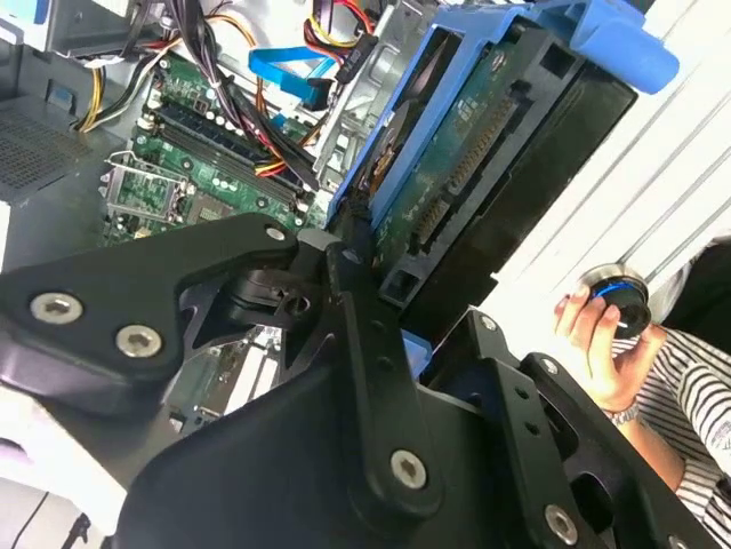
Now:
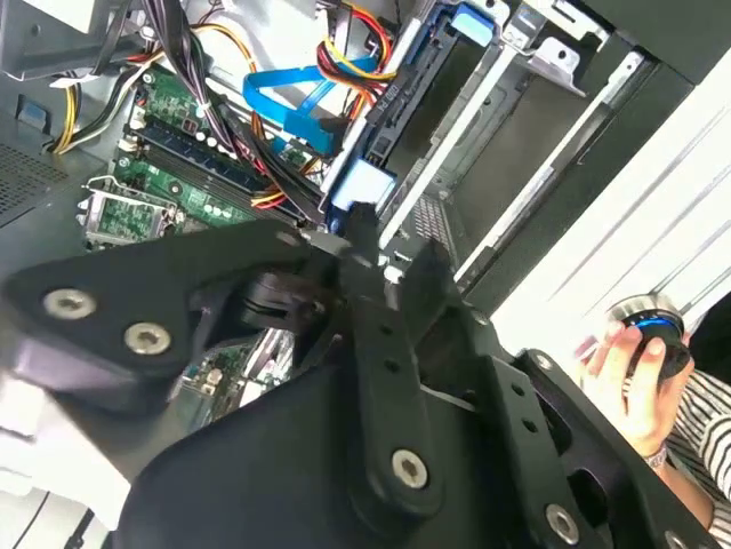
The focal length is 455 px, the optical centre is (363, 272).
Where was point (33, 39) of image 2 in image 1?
[76, 24]
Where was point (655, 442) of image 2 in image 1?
[624, 399]
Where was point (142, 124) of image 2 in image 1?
[158, 104]
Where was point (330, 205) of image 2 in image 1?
[325, 167]
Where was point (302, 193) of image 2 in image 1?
[301, 163]
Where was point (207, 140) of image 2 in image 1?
[216, 118]
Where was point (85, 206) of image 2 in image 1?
[106, 179]
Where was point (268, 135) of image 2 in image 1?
[271, 114]
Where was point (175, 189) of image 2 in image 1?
[186, 164]
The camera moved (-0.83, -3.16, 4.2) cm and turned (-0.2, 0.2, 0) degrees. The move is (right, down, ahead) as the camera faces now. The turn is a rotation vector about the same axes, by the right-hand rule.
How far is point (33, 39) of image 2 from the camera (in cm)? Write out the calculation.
Match in image 1: (76, 24)
Lens distortion: small
With the camera's turn undone = (76, 24) rotated by (0.2, -0.2, 0) degrees = (73, 21)
Disparity in x = 73 − 33 = 40 px
Pixels from centre = 73 − 363 = -290 px
Depth = (focal length × move right − pixels from centre × move ahead) ÷ disparity = (455 × (-0.83) − (-290) × 4.2) ÷ 40 = (-377.65 − (-1218)) ÷ 40 = 840.35 ÷ 40 = 21.0 cm
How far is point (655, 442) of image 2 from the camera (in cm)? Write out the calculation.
Match in image 1: (624, 399)
Lens distortion: small
With the camera's turn undone = (624, 399) rotated by (0.2, -0.2, 0) degrees = (622, 397)
Disparity in y = 397 − 442 = -45 px
Pixels from centre = 397 − 272 = 125 px
Depth = (focal length × move down − pixels from centre × move ahead) ÷ disparity = (455 × (-3.16) − 125 × 4.2) ÷ (-45) = (-1437.8 − 525) ÷ (-45) = -1962.8 ÷ (-45) = 43.6 cm
